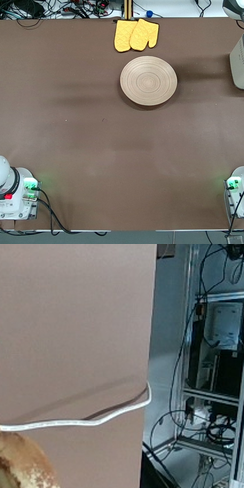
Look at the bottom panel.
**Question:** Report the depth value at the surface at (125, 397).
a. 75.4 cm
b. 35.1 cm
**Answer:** a

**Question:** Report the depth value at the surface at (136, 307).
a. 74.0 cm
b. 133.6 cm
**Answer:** a

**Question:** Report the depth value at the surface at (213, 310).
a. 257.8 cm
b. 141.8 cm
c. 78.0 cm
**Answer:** a

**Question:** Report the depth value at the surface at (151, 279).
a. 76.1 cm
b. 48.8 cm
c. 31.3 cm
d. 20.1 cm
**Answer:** a

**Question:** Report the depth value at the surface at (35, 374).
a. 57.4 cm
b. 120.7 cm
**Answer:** a

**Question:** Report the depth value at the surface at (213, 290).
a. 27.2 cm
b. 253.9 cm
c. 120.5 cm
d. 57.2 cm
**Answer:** b

